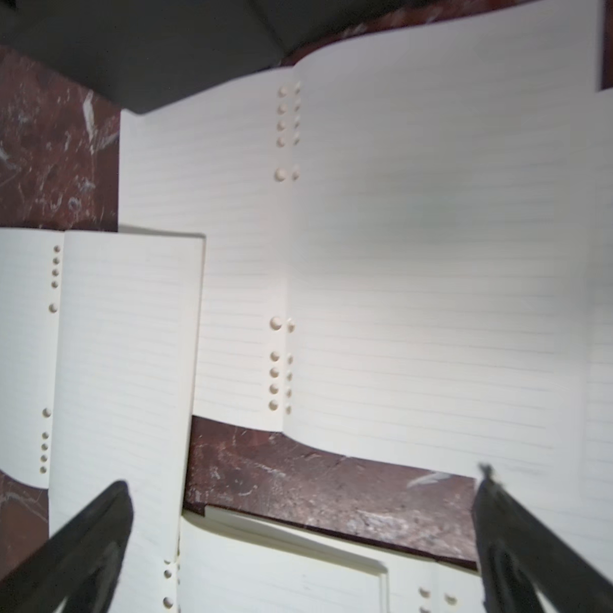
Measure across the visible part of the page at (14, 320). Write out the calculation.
True size ≈ 21.8 cm
Endpoints: (6, 472), (20, 228)
Apparent size = √((20 - 6)² + (472 - 228)²) = 244 px
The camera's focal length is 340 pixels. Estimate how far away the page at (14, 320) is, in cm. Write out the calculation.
Distance = focal length · true size / apparent size = 340 · 21.8 / 244 = 30.4 cm
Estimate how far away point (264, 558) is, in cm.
21.8
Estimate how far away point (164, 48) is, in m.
0.195
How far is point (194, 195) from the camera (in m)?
0.240
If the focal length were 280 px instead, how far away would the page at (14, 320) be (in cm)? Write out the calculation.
Distance = focal length · true size / apparent size = 280 · 21.8 / 244 = 25.0 cm
